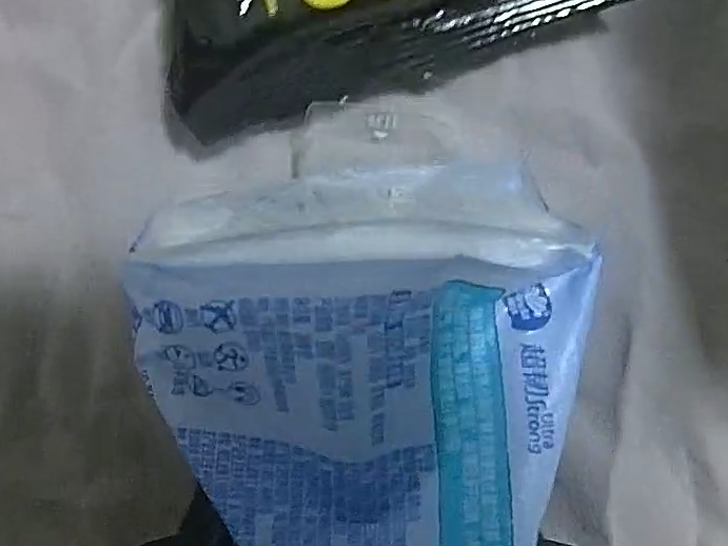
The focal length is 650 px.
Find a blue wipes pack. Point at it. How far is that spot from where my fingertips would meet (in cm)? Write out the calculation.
Where the fingertips would meet: pixel (362, 500), depth ≈ 12.9 cm
Blue wipes pack: pixel (374, 450), depth ≈ 8.3 cm
Ahead = object depth - fingertip depth = 8.3 - 12.9 = -4.6 cm
Right of the fingertips ≈ 0.1 cm
Down from the fingertips ≈ -2.0 cm
Straight-line distance = √(ahead² + right² + down²) = √((-4.6)² + 0.1² + (-2.0)²) = 5.0 cm
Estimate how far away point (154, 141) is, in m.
0.113
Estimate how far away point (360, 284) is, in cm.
8.0
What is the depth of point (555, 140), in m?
0.111
